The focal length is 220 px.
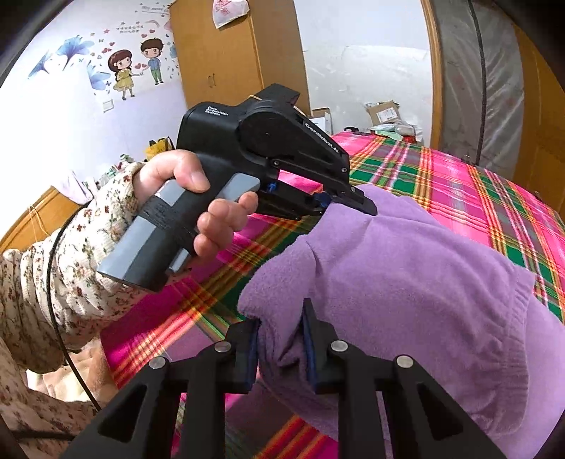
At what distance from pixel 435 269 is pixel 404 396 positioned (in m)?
0.10

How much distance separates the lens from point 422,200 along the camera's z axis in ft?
0.83

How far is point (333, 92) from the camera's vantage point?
127.1cm

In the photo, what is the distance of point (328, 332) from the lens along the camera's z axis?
0.08 metres

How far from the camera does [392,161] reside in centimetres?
36.6

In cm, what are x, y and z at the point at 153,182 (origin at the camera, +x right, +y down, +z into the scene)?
(-8.3, -4.3, 12.1)

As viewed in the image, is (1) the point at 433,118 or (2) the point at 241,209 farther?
(1) the point at 433,118

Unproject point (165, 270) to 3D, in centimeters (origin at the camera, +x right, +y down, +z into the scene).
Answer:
(-6.6, 1.3, 11.2)

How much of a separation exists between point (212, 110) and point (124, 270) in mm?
112

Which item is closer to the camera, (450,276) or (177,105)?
(450,276)

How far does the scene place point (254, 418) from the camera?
10.1 cm

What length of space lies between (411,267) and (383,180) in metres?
0.23

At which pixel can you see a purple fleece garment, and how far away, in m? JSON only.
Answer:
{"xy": [406, 282], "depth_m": 0.115}

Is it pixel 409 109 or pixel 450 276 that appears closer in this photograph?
pixel 450 276

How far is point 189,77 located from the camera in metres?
1.18

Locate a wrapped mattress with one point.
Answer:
[487, 88]

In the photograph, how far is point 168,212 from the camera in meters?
0.11

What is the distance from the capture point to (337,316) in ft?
0.38

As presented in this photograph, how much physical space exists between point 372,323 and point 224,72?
155.1 centimetres

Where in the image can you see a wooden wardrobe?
(230, 53)
